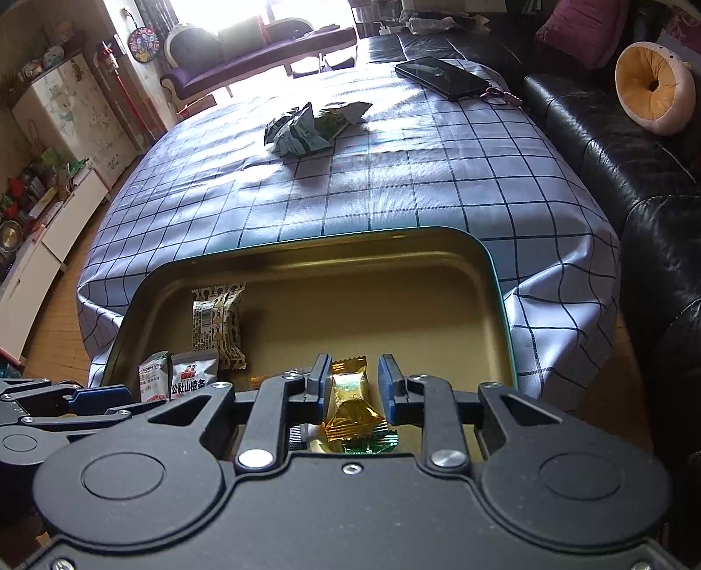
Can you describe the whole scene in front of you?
My dark gripper is over a gold-coloured tray holding several small wrapped packets, including a shiny gold one between my jaws. Beyond the tray, a table with a white and dark checked cloth holds some crumpled packets and a black, flat device. Around it is a living room with a black sofa on the right, a purple seat by the bright window and a cabinet on the left.
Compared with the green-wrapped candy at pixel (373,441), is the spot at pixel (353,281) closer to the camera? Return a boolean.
False
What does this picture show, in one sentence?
It shows a robot gripper above a gold-coloured tray of small wrapped packets, with a cloth-covered table and sofas beyond it in a sunlit living room.
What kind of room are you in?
I'm in what looks like a living room.
